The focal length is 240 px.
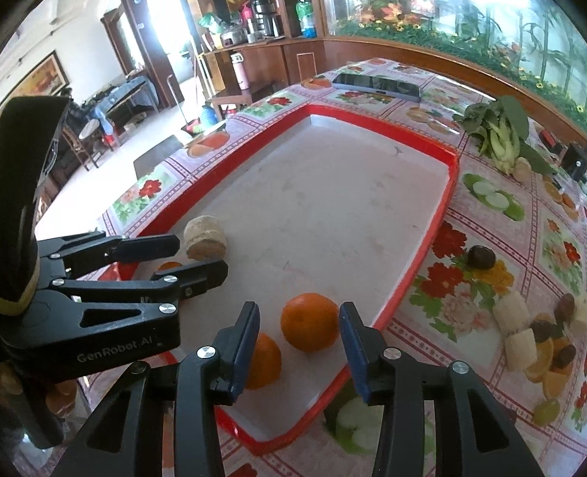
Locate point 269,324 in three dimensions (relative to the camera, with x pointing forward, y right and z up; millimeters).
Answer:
(153, -16, -58)

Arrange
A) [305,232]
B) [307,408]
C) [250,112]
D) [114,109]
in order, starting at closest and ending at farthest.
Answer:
1. [307,408]
2. [305,232]
3. [250,112]
4. [114,109]

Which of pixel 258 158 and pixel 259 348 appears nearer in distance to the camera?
pixel 259 348

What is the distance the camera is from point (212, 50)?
4.296 ft

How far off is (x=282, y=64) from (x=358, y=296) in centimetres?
145.6

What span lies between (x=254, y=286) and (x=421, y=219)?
0.148m

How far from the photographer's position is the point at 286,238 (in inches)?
7.53

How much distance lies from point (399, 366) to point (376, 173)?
19.5 cm

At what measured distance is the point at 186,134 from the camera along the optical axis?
196.9 cm

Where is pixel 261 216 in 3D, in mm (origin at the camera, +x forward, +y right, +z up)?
(209, -29, 20)

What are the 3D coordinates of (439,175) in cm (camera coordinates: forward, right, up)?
(20.7, 15.1, 6.7)

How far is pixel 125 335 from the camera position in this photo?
64mm

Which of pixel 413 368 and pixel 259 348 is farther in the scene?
pixel 259 348

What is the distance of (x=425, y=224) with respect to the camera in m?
0.178

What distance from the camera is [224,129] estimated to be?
31.2 cm

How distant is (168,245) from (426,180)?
0.242 meters

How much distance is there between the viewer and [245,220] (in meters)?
0.209

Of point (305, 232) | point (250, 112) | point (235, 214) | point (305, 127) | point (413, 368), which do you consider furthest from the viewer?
point (250, 112)

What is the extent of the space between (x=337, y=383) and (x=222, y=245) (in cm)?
12.4

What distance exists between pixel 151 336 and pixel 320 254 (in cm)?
13.1

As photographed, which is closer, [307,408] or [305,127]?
[307,408]

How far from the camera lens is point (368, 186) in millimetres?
211

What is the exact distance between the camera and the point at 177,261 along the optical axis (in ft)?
0.637
